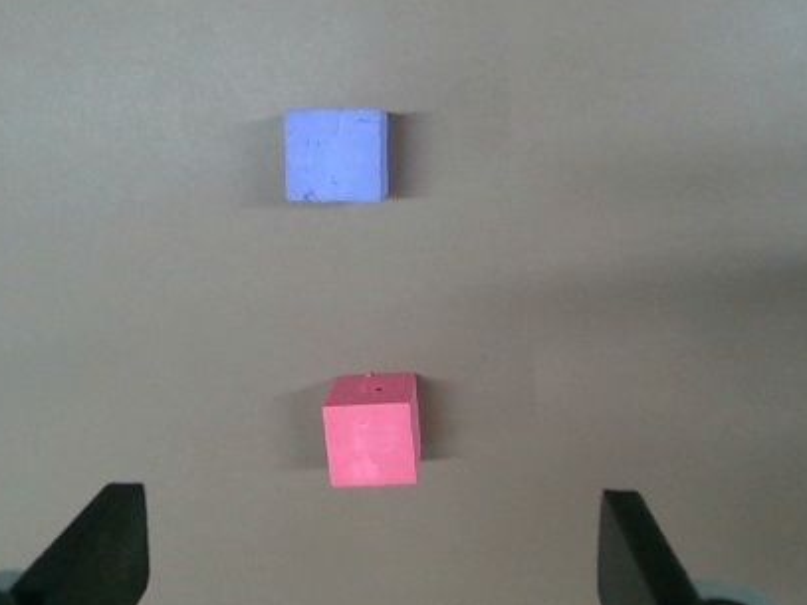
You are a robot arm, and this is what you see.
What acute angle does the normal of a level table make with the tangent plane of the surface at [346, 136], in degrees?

86°

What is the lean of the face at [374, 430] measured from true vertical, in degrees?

89°

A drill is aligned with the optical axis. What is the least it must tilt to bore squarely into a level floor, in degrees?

14°

